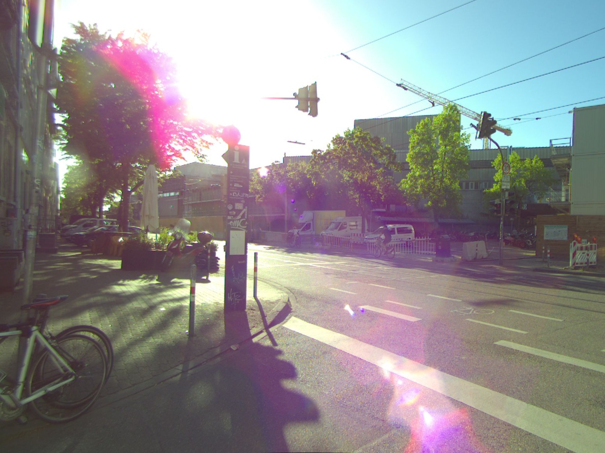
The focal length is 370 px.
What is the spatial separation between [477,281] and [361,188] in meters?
22.1

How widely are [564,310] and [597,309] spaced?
744 mm

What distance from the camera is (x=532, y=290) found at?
365 inches

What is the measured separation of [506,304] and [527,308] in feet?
1.30

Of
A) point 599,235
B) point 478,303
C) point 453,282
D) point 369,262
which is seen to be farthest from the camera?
point 599,235

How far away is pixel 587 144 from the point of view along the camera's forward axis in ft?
72.0

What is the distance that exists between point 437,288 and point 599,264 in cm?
1262

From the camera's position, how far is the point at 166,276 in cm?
990

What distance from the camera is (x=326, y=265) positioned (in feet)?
47.9

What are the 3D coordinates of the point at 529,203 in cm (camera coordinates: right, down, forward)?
(3372, -334, 5455)

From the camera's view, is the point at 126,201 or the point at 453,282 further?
the point at 126,201

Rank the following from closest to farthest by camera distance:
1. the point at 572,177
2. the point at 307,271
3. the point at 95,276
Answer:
the point at 95,276, the point at 307,271, the point at 572,177

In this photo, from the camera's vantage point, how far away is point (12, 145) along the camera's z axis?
12879mm

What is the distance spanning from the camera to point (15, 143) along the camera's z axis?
14.3m

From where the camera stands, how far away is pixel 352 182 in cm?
3347

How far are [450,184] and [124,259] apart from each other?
130 ft

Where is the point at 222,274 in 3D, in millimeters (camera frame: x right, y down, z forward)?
(-1375, 795, 6415)

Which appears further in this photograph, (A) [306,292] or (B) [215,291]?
(A) [306,292]

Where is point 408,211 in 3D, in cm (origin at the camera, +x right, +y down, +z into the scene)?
(1701, -225, 5953)

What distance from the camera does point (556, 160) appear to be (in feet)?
82.7

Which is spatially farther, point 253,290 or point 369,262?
point 369,262

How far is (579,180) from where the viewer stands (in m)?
22.1

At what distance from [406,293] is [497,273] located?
21.2 feet
